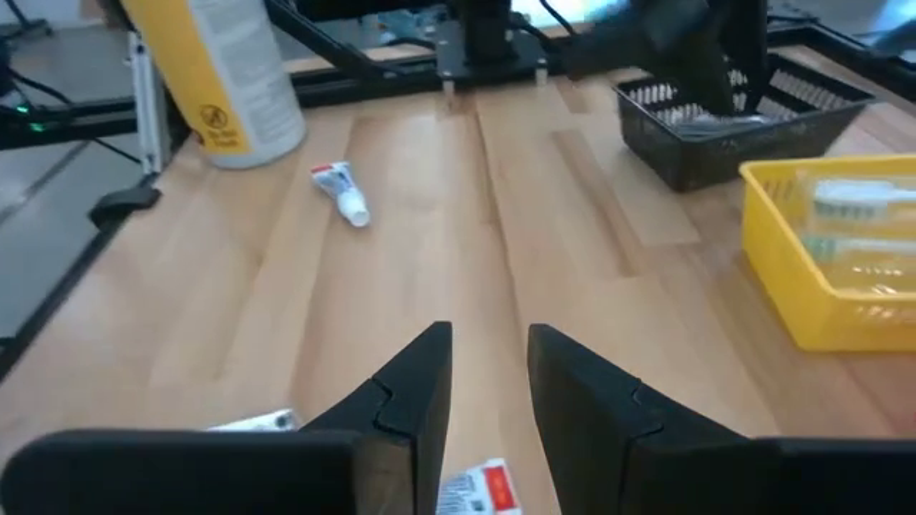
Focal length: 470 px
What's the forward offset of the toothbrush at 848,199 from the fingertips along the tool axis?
0.158 m
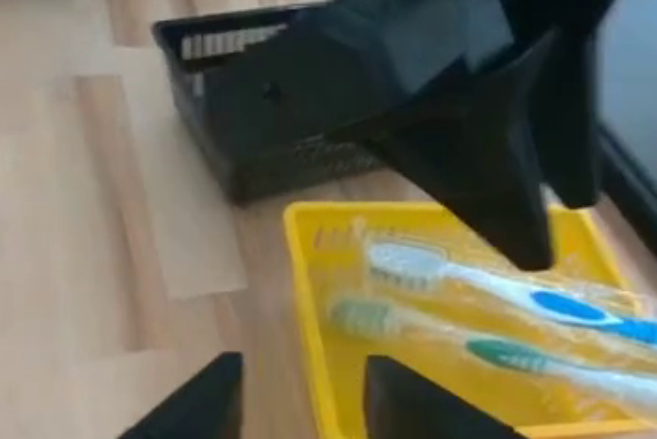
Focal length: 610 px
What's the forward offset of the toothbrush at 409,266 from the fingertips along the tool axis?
0.153 m
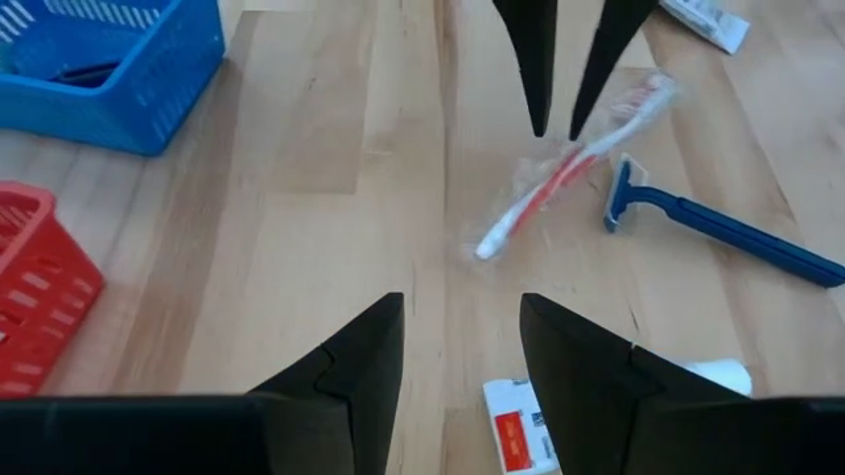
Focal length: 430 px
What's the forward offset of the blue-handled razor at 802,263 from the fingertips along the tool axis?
0.090 m
